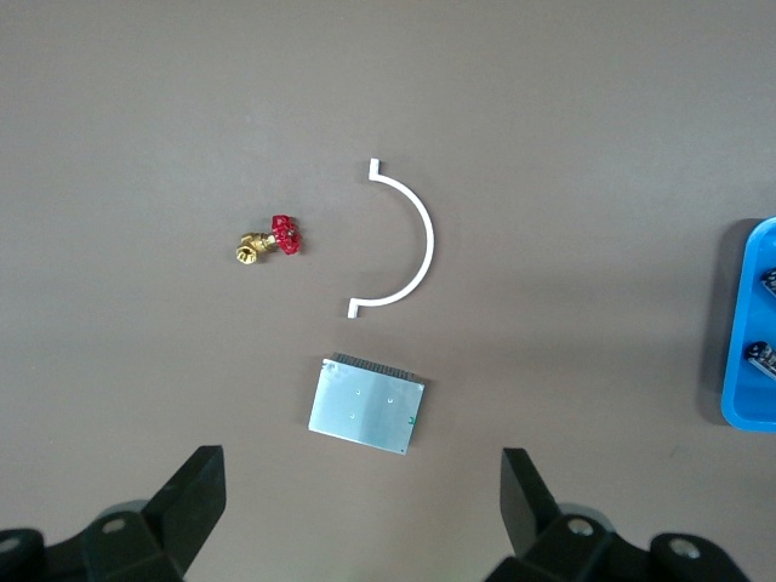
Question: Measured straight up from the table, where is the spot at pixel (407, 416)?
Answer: Its height is 3.7 centimetres.

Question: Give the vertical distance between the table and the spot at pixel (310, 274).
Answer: Its height is 0.0 centimetres.

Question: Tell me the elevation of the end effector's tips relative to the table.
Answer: The tips are 44.8 centimetres up.

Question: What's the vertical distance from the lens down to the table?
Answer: The camera is at 60.0 centimetres.

